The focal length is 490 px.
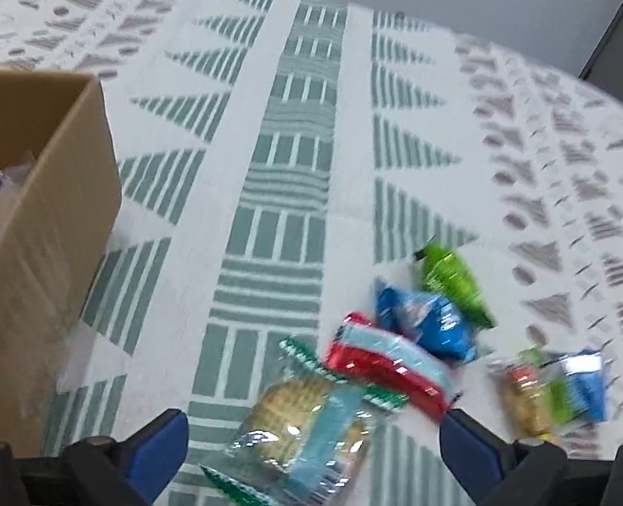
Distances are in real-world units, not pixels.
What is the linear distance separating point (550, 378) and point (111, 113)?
329mm

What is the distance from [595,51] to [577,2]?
0.20 m

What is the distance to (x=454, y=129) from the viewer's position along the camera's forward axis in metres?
0.38

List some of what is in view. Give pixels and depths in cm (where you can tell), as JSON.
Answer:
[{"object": "red packet", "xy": [390, 365], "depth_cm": 21.6}, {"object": "clear cracker packet", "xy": [300, 440]}, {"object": "green packet", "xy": [452, 274], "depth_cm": 24.2}, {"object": "blue-and-green packet", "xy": [582, 385], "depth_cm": 22.1}, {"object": "blue packet", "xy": [426, 322], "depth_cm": 22.4}, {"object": "cardboard box", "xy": [17, 283], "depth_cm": 13.2}]

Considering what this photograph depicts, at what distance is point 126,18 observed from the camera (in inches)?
16.75

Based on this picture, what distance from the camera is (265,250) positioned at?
0.26m

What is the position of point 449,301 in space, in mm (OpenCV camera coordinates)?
(69, 23, 234)

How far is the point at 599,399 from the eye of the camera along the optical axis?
8.68 inches

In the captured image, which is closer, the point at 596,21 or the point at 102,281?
the point at 102,281

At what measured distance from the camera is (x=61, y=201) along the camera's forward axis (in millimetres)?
159

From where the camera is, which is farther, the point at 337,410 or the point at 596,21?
the point at 596,21

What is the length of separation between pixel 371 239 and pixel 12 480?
23.7cm

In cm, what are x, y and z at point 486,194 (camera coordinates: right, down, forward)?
(12.7, -4.5, 33.6)

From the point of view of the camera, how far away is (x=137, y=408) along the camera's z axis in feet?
0.63

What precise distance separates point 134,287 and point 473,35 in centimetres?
148.1

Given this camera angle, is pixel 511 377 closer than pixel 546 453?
No

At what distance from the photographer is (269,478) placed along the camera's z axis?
0.17 m

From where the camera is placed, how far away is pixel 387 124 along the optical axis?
36.7 cm
